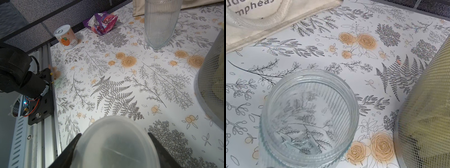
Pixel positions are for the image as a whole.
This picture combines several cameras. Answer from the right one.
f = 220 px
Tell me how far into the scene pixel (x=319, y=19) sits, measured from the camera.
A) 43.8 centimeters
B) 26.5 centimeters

A) 43.8 centimeters

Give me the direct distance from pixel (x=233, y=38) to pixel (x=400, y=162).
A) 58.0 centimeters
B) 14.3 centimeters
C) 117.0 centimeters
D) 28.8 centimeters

D) 28.8 centimeters

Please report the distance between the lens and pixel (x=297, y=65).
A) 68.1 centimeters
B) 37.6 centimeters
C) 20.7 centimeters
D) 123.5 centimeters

B) 37.6 centimeters

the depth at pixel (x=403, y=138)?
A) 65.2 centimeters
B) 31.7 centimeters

B) 31.7 centimeters

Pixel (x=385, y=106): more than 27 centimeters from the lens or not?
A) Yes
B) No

A) Yes

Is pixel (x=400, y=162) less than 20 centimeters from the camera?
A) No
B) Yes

A) No

